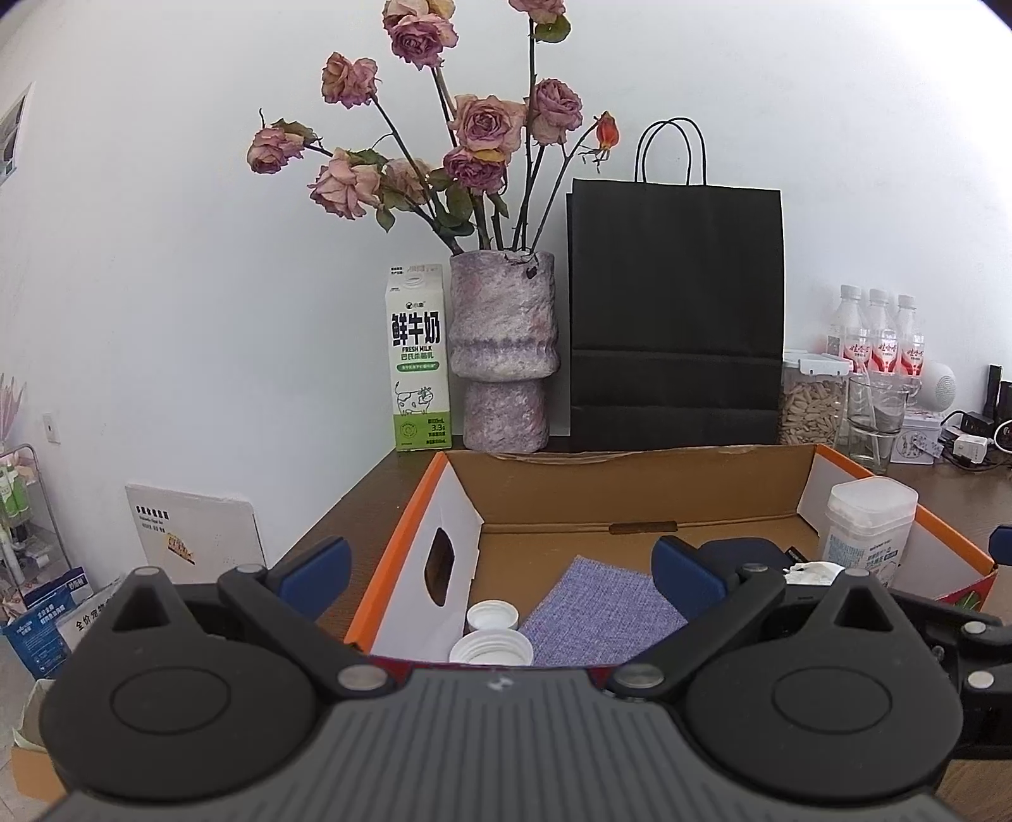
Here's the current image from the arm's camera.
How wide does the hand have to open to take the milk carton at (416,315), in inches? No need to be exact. approximately 3 inches
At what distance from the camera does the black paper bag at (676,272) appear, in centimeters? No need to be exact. approximately 49 centimeters
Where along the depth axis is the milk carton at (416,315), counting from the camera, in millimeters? approximately 552 millimeters
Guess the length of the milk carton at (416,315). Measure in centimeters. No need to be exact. approximately 23 centimeters
